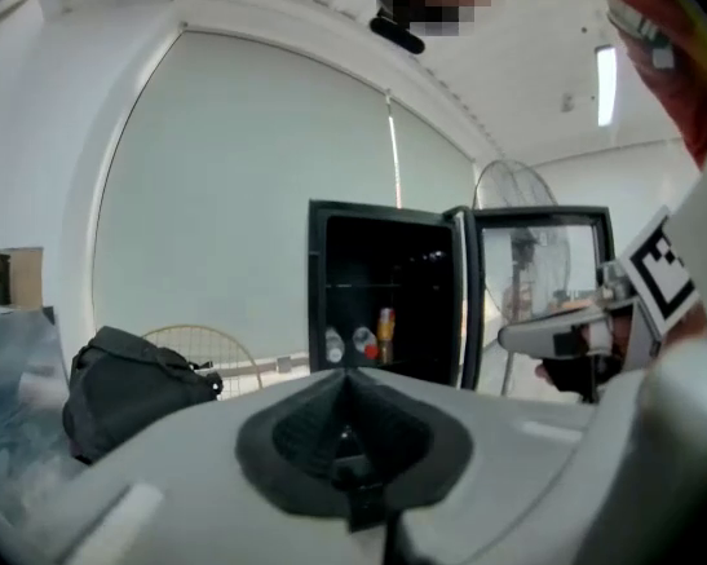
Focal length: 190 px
In this image, the depth of the point at (x=222, y=268) is roughly 76.6 cm.
The point at (x=308, y=118) sits 97.7 cm from the camera.
Between the point at (x=473, y=247) and the point at (x=222, y=268), the distance is 93.8 cm.
The z-distance from the camera to the point at (x=506, y=295) is 42.0 cm.
For the point at (x=312, y=120) versus the point at (x=400, y=419), closer to the camera is the point at (x=400, y=419).
Of the pair the point at (x=369, y=325) and the point at (x=473, y=247), the one farther out is the point at (x=369, y=325).
